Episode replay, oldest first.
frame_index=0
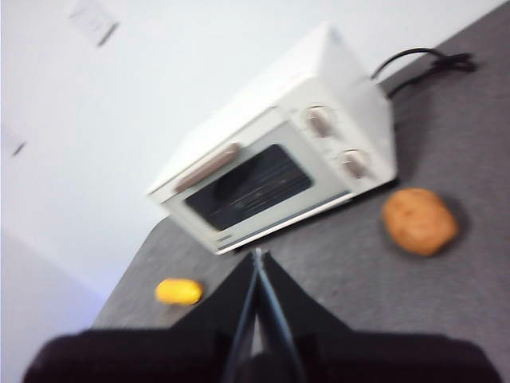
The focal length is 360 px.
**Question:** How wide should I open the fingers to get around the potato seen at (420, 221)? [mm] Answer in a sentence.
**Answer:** From the image, the width of the potato seen at (420, 221) is estimated at 68 millimeters.

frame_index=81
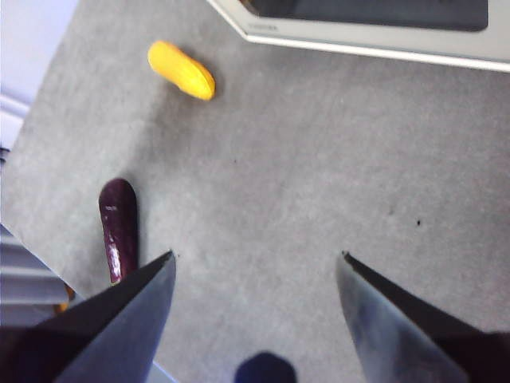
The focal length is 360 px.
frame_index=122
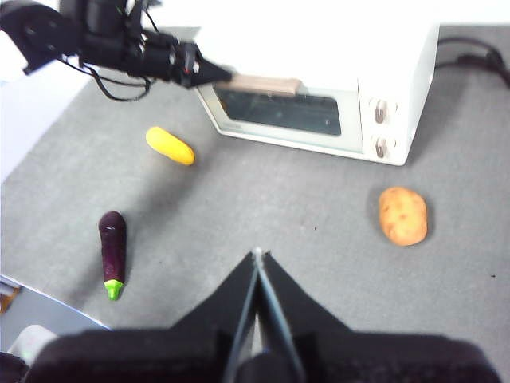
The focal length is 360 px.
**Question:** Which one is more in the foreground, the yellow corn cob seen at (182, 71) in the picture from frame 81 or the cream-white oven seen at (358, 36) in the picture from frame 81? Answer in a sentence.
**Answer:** Between the cream-white oven seen at (358, 36) in the picture from frame 81 and the yellow corn cob seen at (182, 71) in the picture from frame 81, the nearer to the camera turns out to be the cream-white oven.

